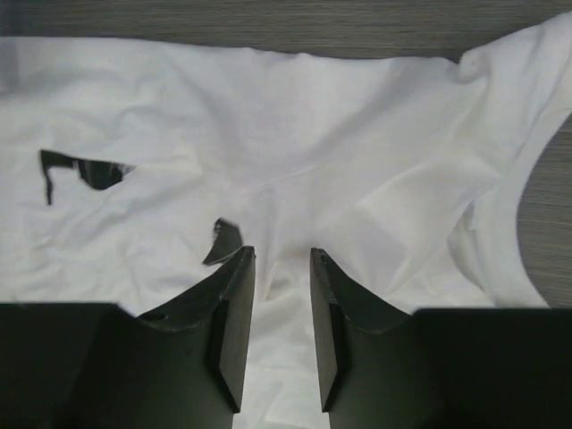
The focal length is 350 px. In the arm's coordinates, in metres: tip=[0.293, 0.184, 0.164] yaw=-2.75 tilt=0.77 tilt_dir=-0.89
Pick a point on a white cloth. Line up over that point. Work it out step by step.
White cloth: pixel (391, 164)
Going straight down, the gripper lands at: (330, 212)
Gap right in the image ≈ 0.046 m
Gap up in the image ≈ 0.038 m
Image right, in the arm's axes = (cos(yaw), sin(yaw)) = (cos(-2.75), sin(-2.75)) = (-0.924, -0.382)
Image up, in the arm's axes = (-sin(yaw), cos(yaw)) = (0.382, -0.924)
Move = gap right × image right + gap up × image up = 0.046 × (-0.924, -0.382) + 0.038 × (0.382, -0.924) = (-0.028, -0.053) m
Goal = tip + move = (0.293, 0.184) + (-0.028, -0.053) = (0.265, 0.131) m
Distance to move = √((-0.028)² + (-0.053)²) = 0.060 m
Lined up to begin with (within 0.02 m)? 0.060 ≥ 0.02, so no
